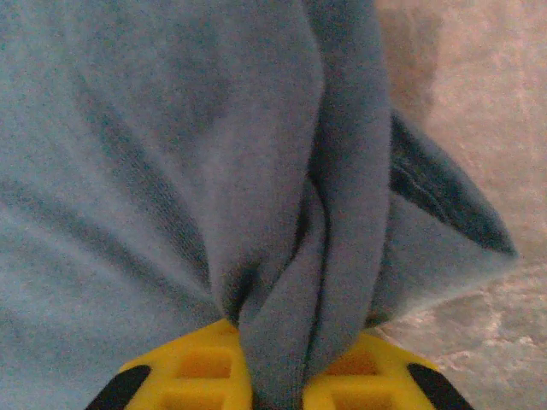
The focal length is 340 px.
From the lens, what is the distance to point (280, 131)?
6.8cm

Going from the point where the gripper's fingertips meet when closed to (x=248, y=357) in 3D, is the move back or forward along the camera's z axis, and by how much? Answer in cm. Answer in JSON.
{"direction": "back", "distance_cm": 2.8}

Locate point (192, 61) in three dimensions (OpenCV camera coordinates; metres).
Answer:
(-0.018, -0.030, 0.072)

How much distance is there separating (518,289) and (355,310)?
1.64 inches

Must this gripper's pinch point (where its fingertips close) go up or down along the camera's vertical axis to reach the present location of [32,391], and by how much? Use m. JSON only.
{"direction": "down", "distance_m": 0.031}

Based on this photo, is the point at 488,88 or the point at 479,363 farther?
the point at 479,363

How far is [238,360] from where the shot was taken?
0.217ft

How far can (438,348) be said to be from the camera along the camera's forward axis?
8.7cm

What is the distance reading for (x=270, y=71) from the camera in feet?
0.220

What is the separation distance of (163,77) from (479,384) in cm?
11.1

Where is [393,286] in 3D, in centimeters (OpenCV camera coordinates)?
(2.6, 1.9, 7.4)

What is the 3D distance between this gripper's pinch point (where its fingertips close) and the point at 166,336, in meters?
0.033

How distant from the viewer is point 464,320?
0.272 feet

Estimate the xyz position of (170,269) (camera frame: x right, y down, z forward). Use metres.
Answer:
(-0.028, 0.018, 0.089)

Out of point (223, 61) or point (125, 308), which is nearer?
point (223, 61)

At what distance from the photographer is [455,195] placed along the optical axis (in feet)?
0.227

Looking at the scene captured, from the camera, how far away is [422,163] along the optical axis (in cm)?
7.0

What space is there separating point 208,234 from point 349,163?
0.035 meters

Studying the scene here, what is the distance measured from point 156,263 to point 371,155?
6.2cm

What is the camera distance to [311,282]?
0.066 m

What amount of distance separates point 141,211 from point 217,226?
24 millimetres

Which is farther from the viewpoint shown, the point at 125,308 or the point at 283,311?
the point at 125,308

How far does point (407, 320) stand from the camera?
8.6cm

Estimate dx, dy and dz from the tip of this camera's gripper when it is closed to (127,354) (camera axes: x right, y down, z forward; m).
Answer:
(-0.047, 0.012, 0.010)

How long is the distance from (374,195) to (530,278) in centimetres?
4.3
